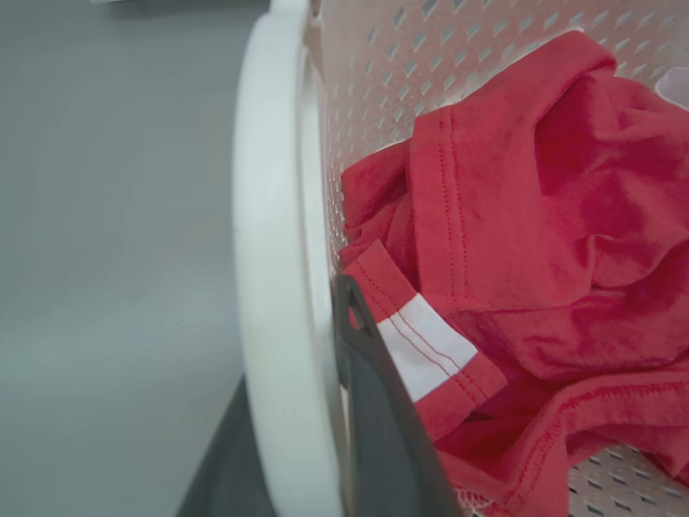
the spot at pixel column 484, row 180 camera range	13.0 cm
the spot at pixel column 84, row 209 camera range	35.4 cm
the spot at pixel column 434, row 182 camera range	13.2 cm
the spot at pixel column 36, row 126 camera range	36.0 cm
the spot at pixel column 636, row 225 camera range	14.1 cm
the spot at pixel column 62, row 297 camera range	32.9 cm
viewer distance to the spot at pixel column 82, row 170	36.1 cm
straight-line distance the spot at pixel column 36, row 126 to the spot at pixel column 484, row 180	47.1 cm
